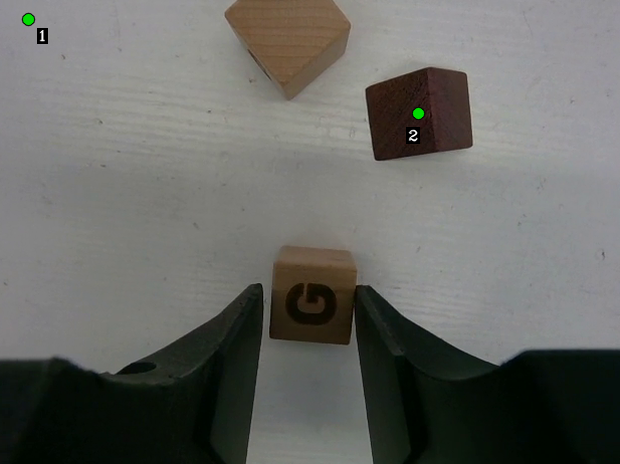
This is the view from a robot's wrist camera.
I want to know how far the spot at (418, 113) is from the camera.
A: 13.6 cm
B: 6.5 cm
A
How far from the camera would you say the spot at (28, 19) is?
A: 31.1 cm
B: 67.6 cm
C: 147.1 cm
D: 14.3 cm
D
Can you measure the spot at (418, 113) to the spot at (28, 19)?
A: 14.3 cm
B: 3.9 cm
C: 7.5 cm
A
